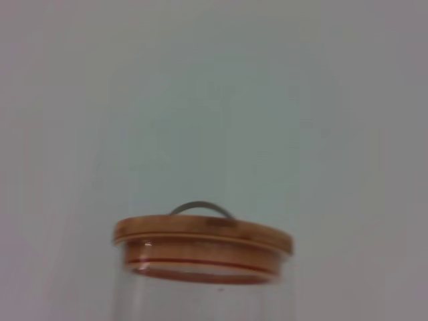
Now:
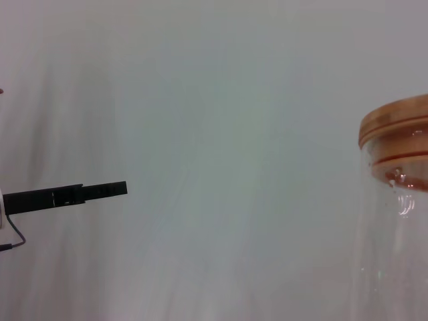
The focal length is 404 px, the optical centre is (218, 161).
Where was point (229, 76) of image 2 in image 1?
[13, 172]
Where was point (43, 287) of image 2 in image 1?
out of view
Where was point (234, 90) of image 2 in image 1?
[18, 186]
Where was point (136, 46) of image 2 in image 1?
out of view
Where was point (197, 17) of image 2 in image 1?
out of view
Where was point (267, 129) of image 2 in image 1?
[48, 224]
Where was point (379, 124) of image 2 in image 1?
[121, 233]
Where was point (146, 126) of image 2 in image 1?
out of view
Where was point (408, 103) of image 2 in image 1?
[138, 220]
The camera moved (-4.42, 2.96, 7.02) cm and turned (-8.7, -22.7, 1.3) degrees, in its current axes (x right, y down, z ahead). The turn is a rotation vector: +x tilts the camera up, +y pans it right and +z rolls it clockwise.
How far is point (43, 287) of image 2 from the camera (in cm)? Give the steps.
Same point in image 1: out of view, so can't triangulate
Depth ≈ 41.7 cm
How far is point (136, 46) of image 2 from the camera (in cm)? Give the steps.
Same point in image 1: out of view, so can't triangulate
Depth ≈ 44.3 cm
